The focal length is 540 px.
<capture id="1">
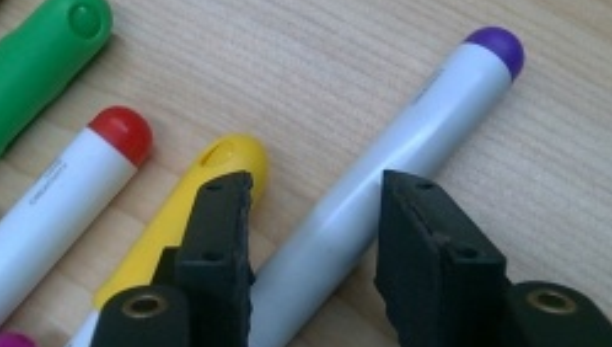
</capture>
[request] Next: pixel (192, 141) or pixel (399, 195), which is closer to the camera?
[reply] Pixel (399, 195).
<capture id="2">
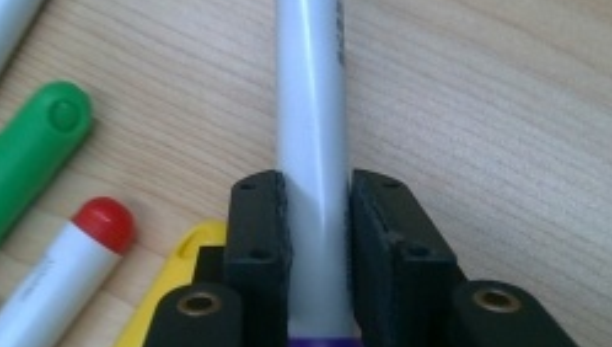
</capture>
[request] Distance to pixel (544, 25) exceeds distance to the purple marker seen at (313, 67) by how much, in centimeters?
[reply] 4.1 cm.
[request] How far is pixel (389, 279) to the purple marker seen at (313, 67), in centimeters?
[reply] 4.6 cm.
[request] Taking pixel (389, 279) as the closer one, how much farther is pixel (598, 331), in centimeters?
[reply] 4.8 cm.
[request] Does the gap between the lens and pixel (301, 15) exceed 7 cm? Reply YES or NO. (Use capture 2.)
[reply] YES.
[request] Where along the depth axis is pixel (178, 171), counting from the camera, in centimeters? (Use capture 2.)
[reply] 13.7 cm.
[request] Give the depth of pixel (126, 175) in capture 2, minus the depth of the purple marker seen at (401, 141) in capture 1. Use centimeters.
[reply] 2.3 cm.
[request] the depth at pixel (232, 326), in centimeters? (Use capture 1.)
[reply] 6.7 cm.
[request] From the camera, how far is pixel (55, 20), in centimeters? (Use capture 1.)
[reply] 11.9 cm.
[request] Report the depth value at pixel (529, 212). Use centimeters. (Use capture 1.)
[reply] 12.4 cm.
